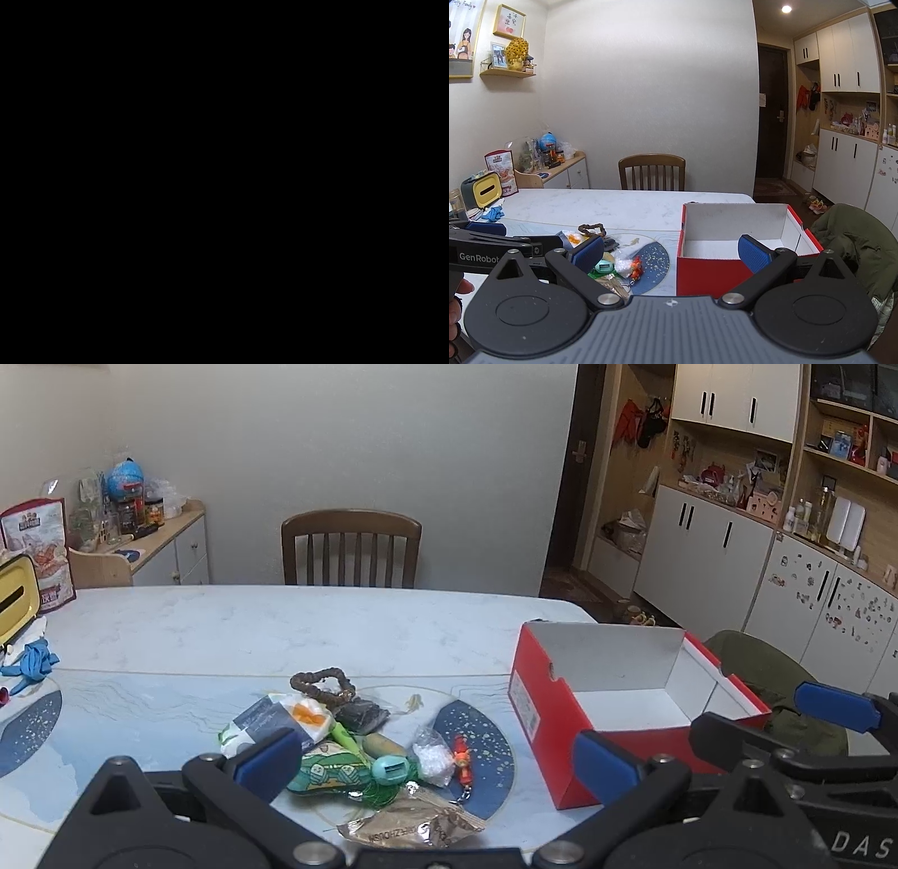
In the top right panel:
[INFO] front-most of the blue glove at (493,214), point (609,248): point (609,248)
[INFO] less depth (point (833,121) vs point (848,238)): point (848,238)
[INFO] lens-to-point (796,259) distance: 3 inches
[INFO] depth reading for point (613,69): 52 inches
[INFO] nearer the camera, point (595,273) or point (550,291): point (550,291)
